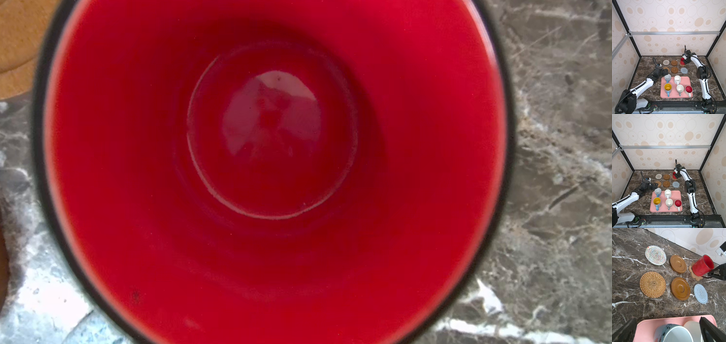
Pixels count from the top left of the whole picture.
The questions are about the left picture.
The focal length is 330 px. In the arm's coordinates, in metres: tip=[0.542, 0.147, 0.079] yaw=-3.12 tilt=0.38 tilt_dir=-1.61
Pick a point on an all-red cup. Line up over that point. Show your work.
All-red cup: pixel (277, 125)
Where the gripper would land: (276, 338)
Offset right in the picture ~ 0.001 m
Offset up in the picture ~ 0.057 m
Picture right, in the arm's axes = (cos(yaw), sin(yaw)) = (cos(-3.12), sin(-3.12)) = (-1.000, -0.022)
Picture up, in the arm's axes = (-sin(yaw), cos(yaw)) = (0.022, -1.000)
Move = offset right * picture right + offset up * picture up = 0.001 * (-1.000, -0.022) + 0.057 * (0.022, -1.000) = (0.000, -0.057) m
Goal = tip + move = (0.542, 0.147) + (0.000, -0.057) = (0.542, 0.090) m
Distance to move = sqrt(0.000**2 + (-0.057)**2) = 0.057 m
Already lined up (within 0.02 m)? 0.057 >= 0.02, so no
